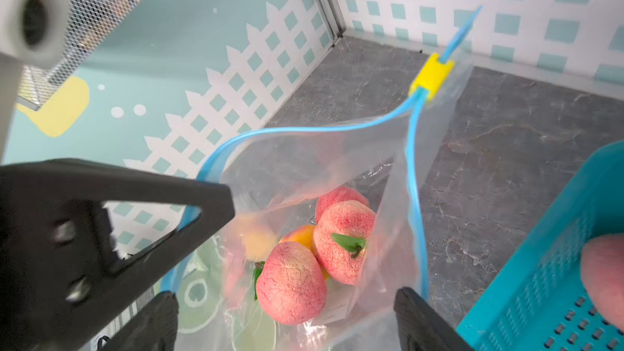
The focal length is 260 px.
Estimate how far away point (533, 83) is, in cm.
35.1
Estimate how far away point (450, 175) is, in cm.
35.1
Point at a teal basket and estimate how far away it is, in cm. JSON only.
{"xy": [534, 326], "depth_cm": 24.4}
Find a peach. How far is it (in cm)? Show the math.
Position in the image: (348, 219)
Endpoints: (314, 232), (365, 246)
Apparent span = sqrt((365 - 314)**2 + (246 - 232)**2) = 53 px
Real span ~ 5.5 cm
Depth = focal length * real span / apparent span = 260 * 5.5 / 53 = 27.0 cm
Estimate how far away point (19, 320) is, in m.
0.091
